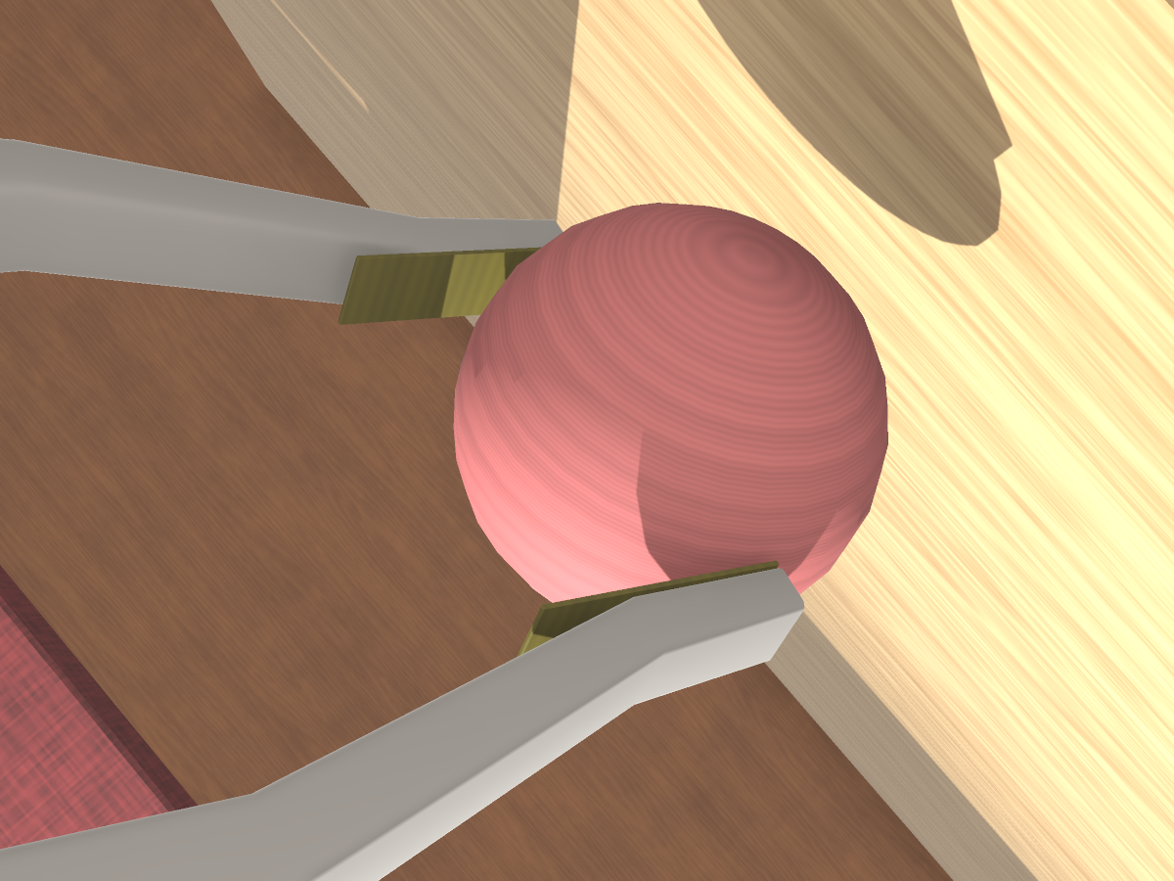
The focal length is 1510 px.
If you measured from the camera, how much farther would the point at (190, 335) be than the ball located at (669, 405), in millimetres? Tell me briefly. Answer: Around 1220 mm, I think.
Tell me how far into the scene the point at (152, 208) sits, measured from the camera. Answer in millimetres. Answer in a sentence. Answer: The point at (152, 208) sits about 219 mm away.
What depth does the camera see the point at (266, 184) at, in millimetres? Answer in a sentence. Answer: I'd say 1436 mm.
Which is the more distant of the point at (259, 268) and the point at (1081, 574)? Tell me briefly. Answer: Probably the point at (1081, 574).
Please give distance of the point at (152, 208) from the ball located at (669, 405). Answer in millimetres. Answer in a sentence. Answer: I'd say 81 mm.
